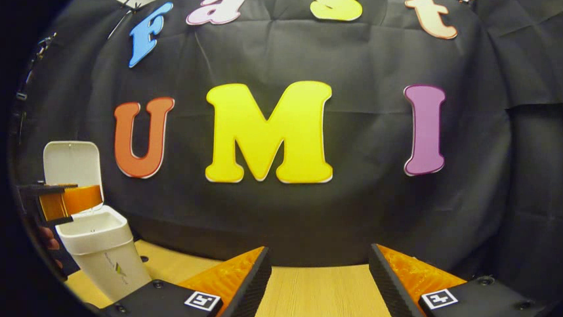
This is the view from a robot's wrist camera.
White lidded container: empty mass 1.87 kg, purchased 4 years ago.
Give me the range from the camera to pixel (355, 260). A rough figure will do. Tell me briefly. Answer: The depth is 580 millimetres.
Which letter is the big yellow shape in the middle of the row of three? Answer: M
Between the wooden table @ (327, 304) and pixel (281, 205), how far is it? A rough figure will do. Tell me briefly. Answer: roughly 332 millimetres
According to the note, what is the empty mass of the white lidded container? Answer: 1.87 kg
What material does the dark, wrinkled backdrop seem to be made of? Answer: Fabric
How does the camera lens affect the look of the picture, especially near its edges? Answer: The wide-angle lens bends the view and leaves dark, rounded corners.
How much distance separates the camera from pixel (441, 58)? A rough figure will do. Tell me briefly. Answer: It's about 475 millimetres away.
